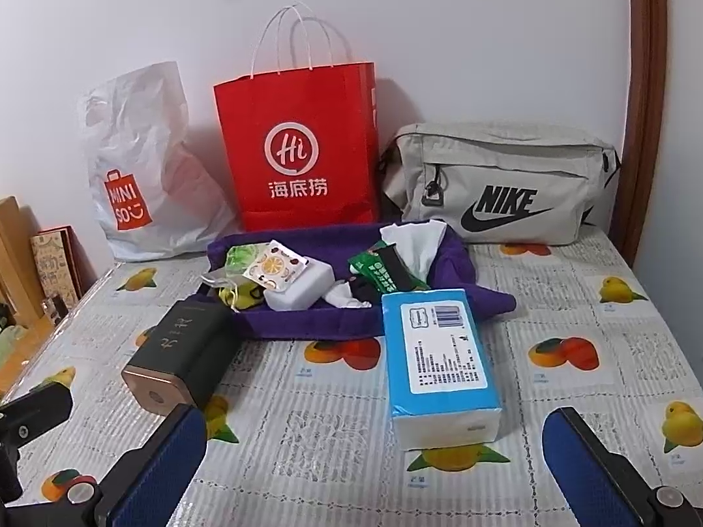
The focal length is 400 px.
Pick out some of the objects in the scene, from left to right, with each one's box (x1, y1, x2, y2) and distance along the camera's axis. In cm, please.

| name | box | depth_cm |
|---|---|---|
| white plastic bag | [78, 62, 235, 261] | 53.8 |
| dark green box | [122, 299, 241, 415] | 35.2 |
| purple fabric basket | [192, 224, 516, 340] | 50.4 |
| red paper bag | [215, 54, 378, 231] | 56.6 |
| green snack packet | [224, 243, 267, 271] | 50.7 |
| green snack packet | [349, 241, 428, 294] | 52.5 |
| blue and white box | [382, 289, 501, 451] | 31.4 |
| gray Nike bag | [383, 123, 619, 245] | 56.2 |

